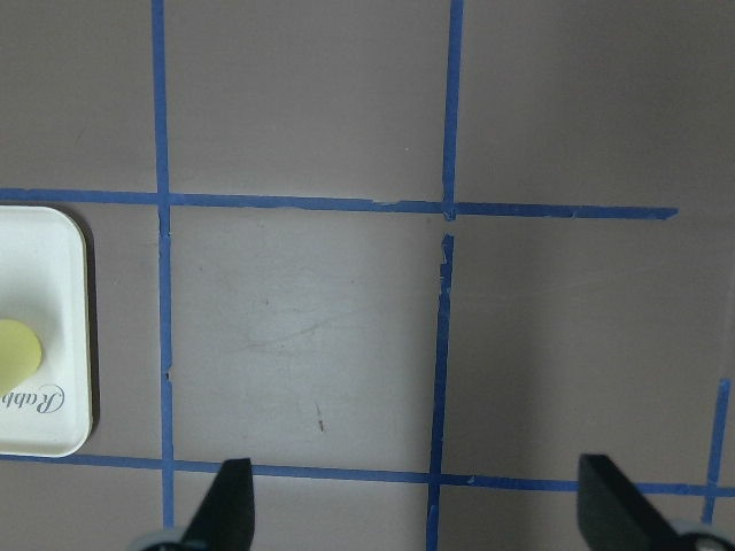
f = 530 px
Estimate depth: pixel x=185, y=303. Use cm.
46.4cm, roughly.
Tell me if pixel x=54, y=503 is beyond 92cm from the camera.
No.
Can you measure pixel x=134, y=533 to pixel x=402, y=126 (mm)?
Around 444mm, point to point.
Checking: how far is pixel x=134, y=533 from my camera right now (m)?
It's roughly 0.498m from the lens.
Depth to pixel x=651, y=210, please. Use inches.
It's roughly 17.2in from the lens.
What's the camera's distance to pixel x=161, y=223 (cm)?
I'd estimate 45.5cm.
